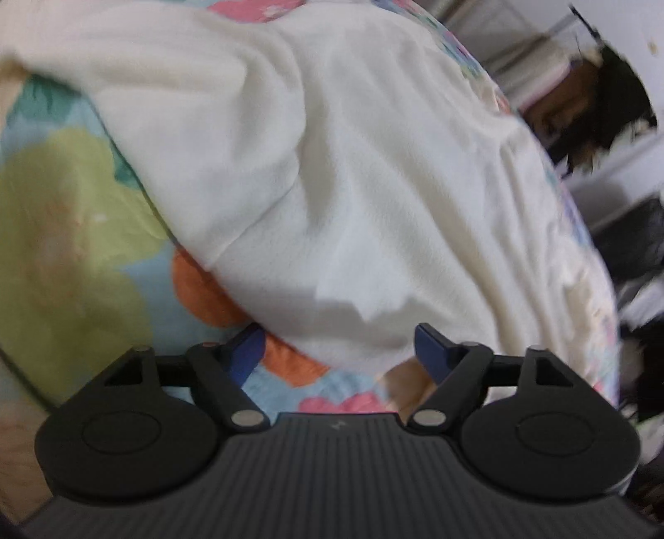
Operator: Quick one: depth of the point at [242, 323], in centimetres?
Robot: 15.2cm
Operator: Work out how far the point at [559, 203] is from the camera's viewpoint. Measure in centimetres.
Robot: 62.1cm
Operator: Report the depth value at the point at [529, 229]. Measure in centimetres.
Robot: 36.9cm
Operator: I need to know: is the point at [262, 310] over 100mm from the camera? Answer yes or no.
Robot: yes
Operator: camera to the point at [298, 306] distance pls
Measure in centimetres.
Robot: 16.3cm
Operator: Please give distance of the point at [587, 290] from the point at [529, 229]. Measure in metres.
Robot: 0.243m
